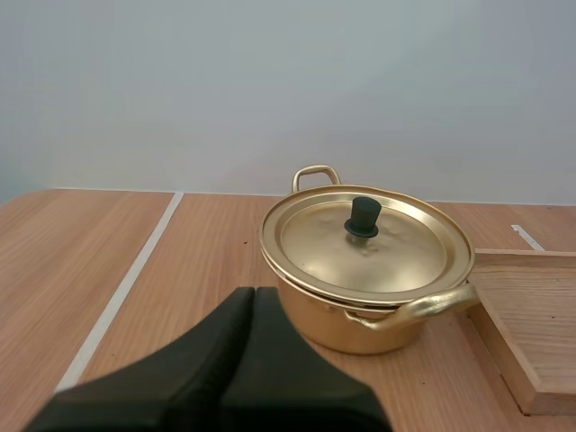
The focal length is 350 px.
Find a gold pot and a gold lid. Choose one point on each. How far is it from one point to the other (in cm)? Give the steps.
Gold pot: pixel (369, 261), depth ≈ 25.3 cm
Gold lid: pixel (418, 256), depth ≈ 26.3 cm
Gap across the image ≈ 4.0 cm
Depth gap = 26.3 − 25.3 = 1.0 cm
Straight-line distance = √(gap across the image² + depth gap²) = √(4.0² + 1.0²) = 4.1 cm
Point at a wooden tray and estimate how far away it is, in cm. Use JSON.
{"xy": [525, 319], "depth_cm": 29.6}
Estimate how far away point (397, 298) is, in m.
0.219
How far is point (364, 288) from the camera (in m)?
0.232
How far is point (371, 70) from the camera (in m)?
0.409
